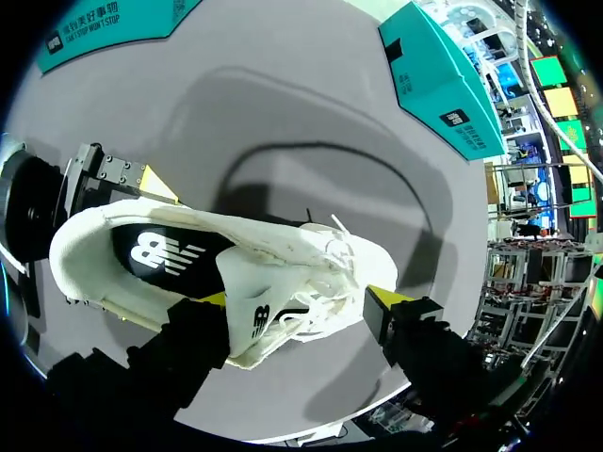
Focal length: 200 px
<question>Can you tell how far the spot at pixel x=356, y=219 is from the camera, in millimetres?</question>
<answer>243 millimetres.</answer>
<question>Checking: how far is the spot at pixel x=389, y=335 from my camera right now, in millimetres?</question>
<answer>76 millimetres.</answer>
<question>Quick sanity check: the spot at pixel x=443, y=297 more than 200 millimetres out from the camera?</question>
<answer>Yep.</answer>
